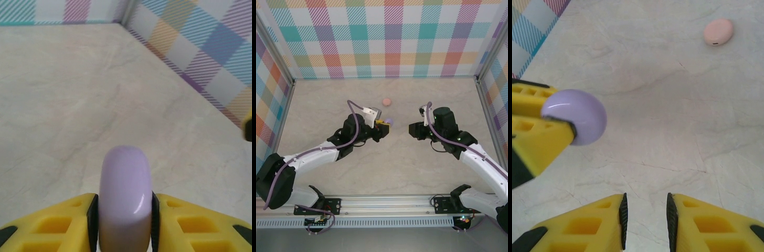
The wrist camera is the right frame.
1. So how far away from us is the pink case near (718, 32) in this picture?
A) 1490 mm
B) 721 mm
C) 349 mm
C)
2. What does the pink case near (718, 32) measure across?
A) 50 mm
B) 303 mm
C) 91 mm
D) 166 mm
A)
